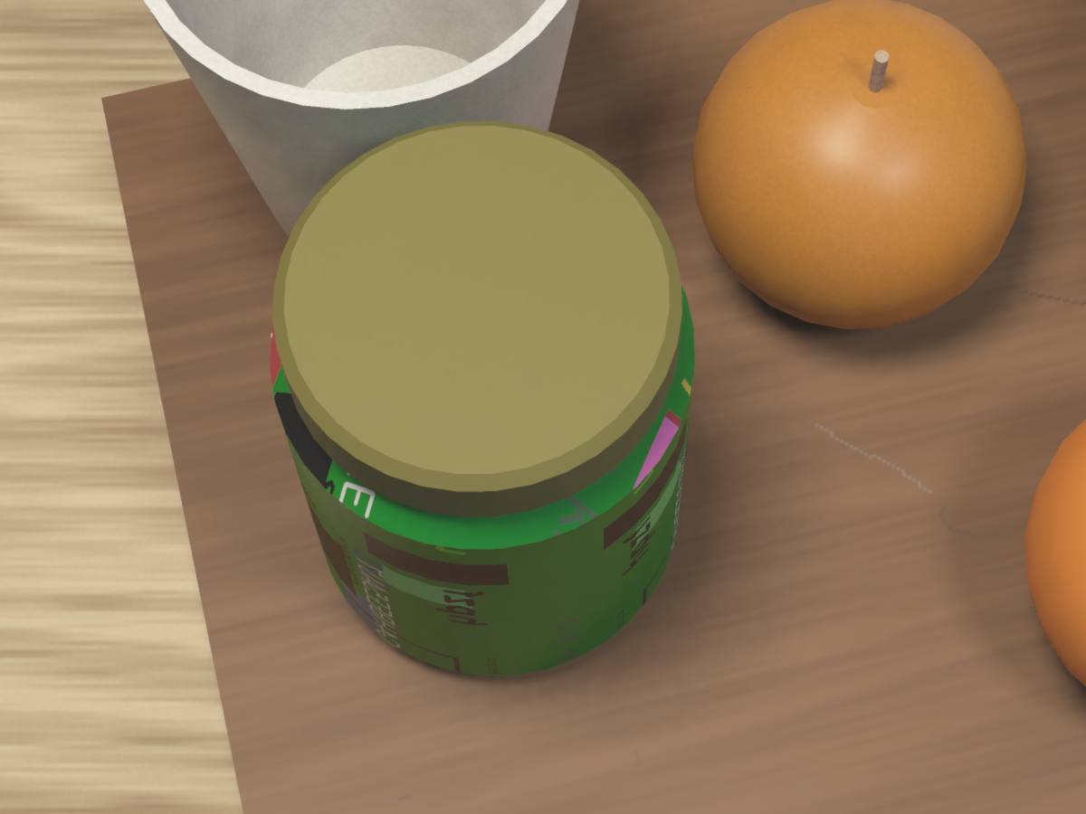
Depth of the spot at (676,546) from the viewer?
0.437 metres
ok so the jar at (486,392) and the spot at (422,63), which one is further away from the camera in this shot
the spot at (422,63)
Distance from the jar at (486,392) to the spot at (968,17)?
0.184 metres
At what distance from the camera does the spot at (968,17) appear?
0.480 metres
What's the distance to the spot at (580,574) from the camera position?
0.380 metres
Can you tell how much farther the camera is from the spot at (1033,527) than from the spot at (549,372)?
0.056 metres
